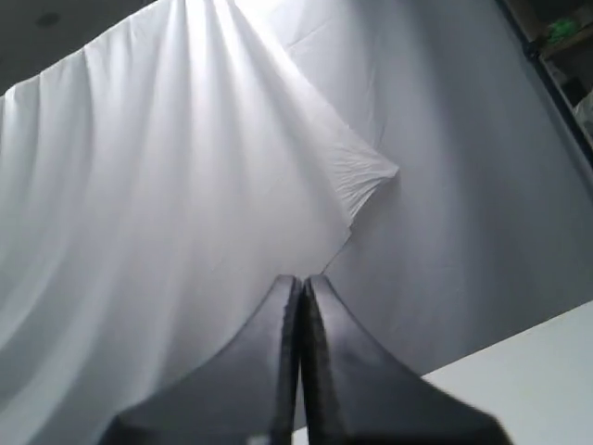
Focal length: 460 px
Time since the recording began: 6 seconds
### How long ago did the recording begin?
The recording began 6 seconds ago.

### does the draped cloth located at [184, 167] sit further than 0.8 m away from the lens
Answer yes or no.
yes

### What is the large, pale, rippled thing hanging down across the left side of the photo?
It is a white cloth hanging like a curtain.

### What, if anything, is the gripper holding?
The gripper isn't holding anything.

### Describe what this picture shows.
A dark gripper points over a white surface, with a draped white cloth and a plain grey backdrop behind it.

